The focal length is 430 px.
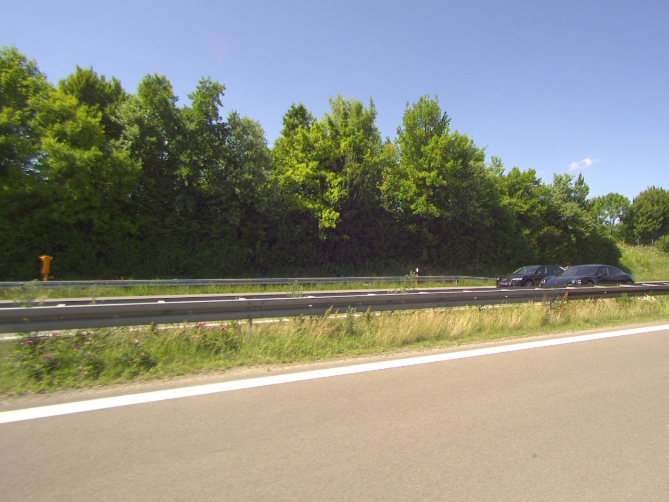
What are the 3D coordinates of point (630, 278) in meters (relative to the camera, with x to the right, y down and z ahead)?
(9.75, 0.87, 13.69)

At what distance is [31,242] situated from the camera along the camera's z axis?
24.3 meters

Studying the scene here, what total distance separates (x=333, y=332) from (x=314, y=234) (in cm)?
2498

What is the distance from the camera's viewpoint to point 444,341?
23.6ft

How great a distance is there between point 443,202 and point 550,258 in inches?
518

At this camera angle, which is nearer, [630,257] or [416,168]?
[416,168]

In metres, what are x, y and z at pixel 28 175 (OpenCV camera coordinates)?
(-16.58, -3.94, 24.06)

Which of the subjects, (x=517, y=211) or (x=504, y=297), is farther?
(x=517, y=211)

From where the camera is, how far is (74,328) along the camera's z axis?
257 inches

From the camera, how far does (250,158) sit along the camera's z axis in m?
29.6

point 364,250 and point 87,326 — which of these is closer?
point 87,326

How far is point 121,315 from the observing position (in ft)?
20.1

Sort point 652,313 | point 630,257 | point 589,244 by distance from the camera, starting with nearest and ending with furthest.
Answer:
point 652,313 → point 589,244 → point 630,257

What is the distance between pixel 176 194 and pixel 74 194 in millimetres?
5438

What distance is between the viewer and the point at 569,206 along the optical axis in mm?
44761

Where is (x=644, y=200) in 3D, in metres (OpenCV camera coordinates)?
(48.68, -7.57, 65.34)

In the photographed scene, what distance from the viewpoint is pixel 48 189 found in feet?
78.9

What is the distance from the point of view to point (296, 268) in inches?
1227

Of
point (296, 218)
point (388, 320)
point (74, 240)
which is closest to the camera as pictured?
point (388, 320)

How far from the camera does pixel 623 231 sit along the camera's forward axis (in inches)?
2706

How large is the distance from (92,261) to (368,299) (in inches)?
903

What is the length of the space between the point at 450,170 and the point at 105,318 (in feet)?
107

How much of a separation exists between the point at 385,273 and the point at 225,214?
13.1m
